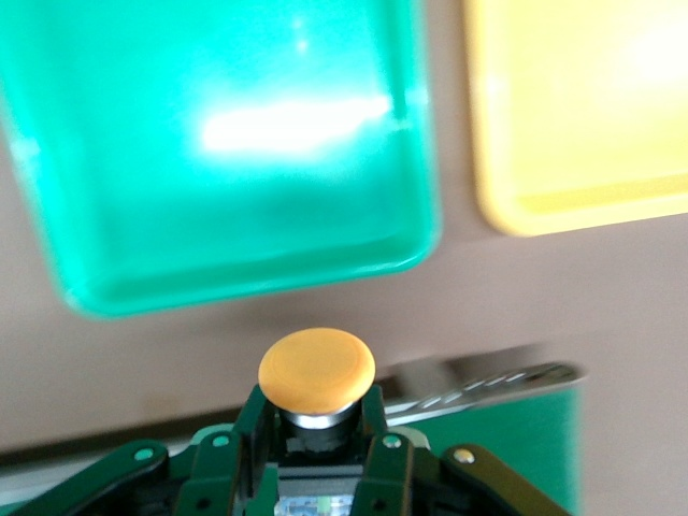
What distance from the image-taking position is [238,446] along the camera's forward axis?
0.115 meters

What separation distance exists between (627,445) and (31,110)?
1.739 ft

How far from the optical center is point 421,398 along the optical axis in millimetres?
282

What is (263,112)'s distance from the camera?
27.8 centimetres

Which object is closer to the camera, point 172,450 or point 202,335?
point 172,450

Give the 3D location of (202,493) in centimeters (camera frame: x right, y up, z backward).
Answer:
(-3.1, -5.1, -8.9)

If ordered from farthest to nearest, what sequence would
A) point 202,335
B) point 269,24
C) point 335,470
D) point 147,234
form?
point 202,335 → point 147,234 → point 269,24 → point 335,470

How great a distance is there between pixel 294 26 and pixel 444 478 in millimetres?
269

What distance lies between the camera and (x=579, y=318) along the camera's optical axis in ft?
1.108

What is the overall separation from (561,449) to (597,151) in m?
0.218

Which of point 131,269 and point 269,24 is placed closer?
point 269,24

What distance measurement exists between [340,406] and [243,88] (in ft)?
0.736

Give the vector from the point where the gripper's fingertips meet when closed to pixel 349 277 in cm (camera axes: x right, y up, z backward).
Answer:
(1.3, 4.7, -12.5)

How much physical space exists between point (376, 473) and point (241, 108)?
0.245 m

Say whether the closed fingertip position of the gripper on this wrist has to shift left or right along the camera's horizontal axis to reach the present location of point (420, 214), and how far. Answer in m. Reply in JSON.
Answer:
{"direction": "right", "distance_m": 0.062}

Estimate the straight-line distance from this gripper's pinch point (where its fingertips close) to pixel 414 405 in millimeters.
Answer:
132

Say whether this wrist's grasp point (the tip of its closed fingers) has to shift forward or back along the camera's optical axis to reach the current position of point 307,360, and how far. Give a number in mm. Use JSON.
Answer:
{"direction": "back", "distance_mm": 20}

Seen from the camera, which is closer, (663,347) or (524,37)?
(524,37)

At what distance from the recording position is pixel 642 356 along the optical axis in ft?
1.156

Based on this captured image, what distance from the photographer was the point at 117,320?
302mm

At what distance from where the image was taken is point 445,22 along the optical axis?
0.274 m

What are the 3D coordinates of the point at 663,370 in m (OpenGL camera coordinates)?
(0.275, -0.096, -0.358)

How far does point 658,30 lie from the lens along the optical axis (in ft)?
0.947

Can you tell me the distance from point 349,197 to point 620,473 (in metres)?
0.358

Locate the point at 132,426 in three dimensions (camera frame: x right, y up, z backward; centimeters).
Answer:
(-16.7, -13.0, -32.3)

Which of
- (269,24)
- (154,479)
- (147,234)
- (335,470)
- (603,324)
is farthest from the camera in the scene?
(603,324)

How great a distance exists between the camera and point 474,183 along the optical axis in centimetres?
30.2
